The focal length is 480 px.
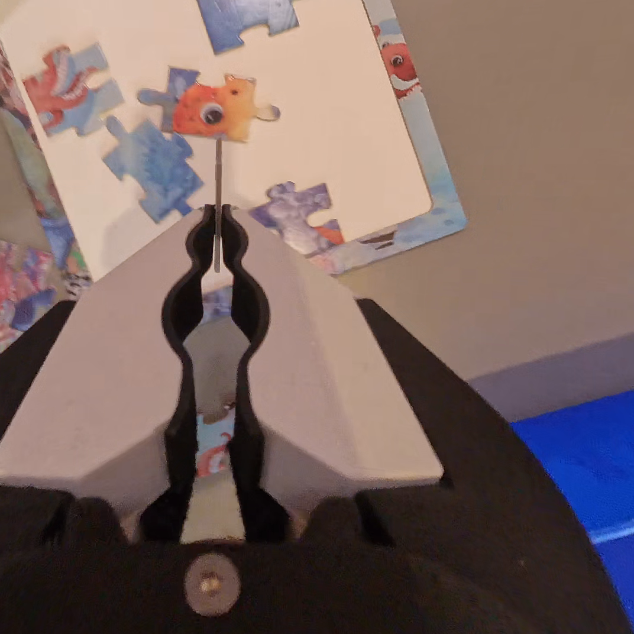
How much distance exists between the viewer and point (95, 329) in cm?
8.1

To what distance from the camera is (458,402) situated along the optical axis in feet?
0.27

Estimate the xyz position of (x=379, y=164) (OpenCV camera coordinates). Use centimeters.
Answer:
(3.0, -8.3, 25.7)

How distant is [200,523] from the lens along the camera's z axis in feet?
0.92

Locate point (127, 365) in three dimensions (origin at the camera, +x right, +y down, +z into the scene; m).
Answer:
(-0.032, 0.008, 0.076)

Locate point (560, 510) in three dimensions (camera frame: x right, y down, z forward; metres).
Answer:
(0.029, 0.023, 0.072)

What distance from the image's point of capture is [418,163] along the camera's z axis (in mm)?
261

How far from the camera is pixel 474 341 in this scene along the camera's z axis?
284mm

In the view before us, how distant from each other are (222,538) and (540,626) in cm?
25.4

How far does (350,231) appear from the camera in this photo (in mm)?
262

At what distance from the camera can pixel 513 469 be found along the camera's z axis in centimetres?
7.5

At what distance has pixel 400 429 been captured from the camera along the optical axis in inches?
3.03

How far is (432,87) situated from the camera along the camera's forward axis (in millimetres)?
254
